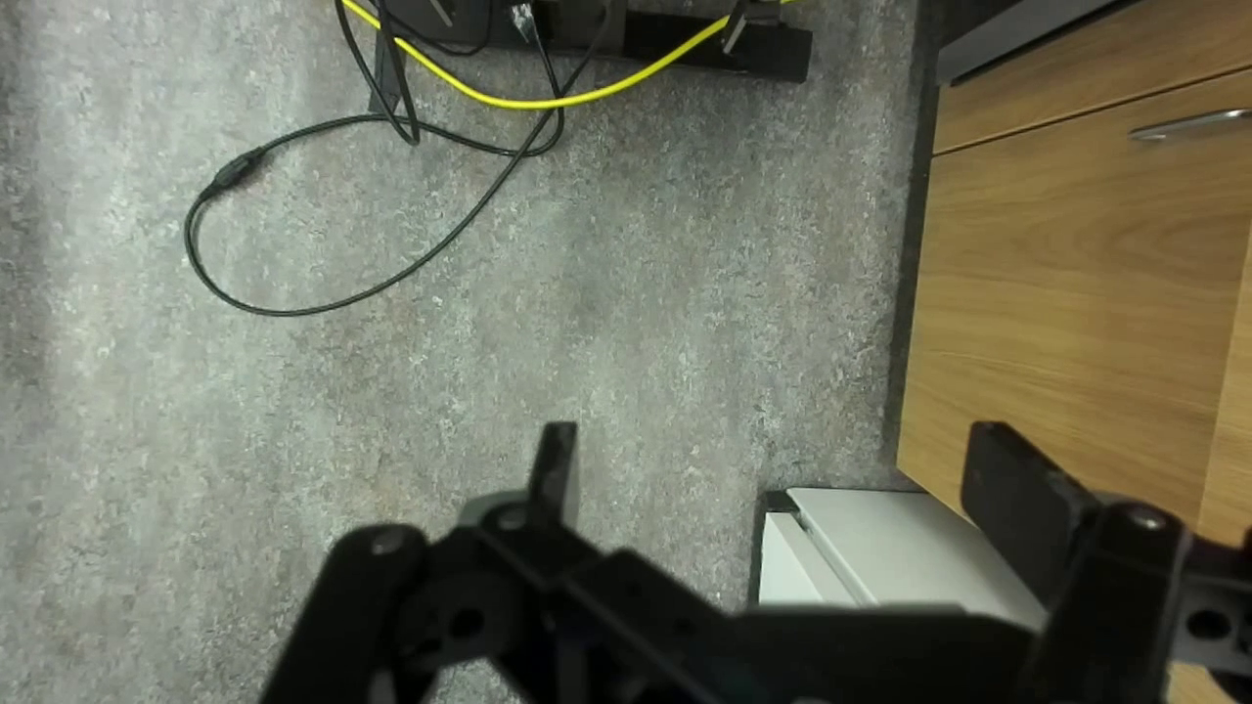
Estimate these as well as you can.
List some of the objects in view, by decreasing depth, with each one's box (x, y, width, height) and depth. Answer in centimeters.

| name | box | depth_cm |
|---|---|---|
| black metal stand | [369, 41, 31, 72] | 108.9 |
| white cabinet | [758, 489, 286, 140] | 97.7 |
| wooden cabinet | [899, 70, 353, 454] | 67.1 |
| wooden cabinet | [934, 0, 318, 154] | 61.0 |

